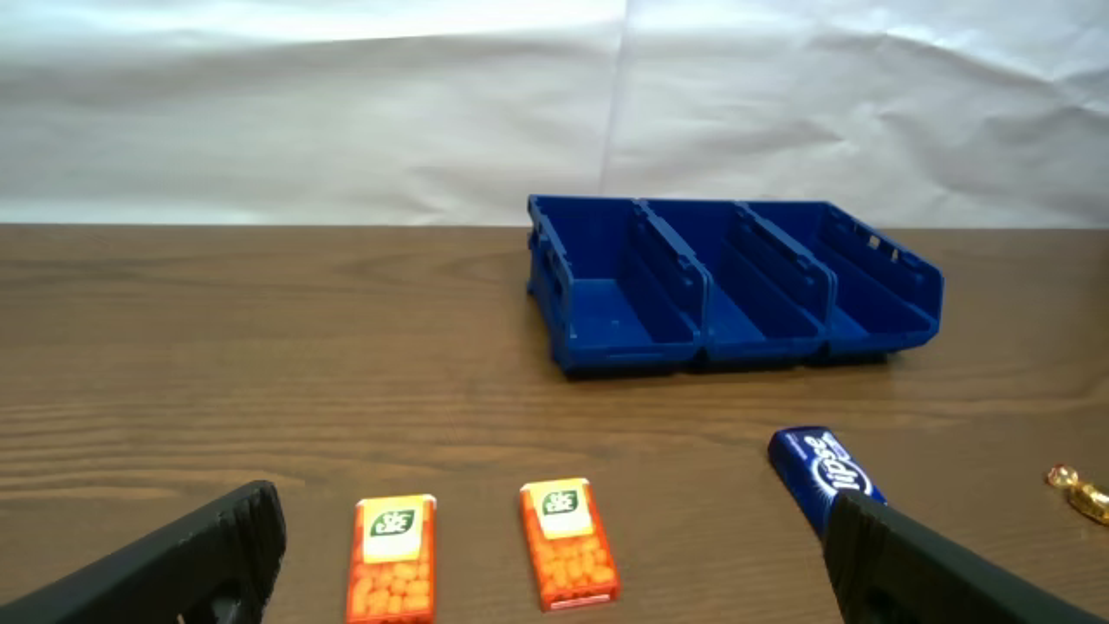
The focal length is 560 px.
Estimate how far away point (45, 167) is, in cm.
50.4
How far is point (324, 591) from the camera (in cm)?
25.4
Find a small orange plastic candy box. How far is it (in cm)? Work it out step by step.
Location: (390, 595)
Opposite edges: (353, 558), (434, 559)
Size in the image = √((434 - 353)² + (559 - 558)²) = 81 px
True size ≈ 3.7 cm
Distance from the camera = focal length · true size / size in the image = 560 · 3.7 / 81 = 25.6 cm
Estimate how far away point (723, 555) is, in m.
0.289
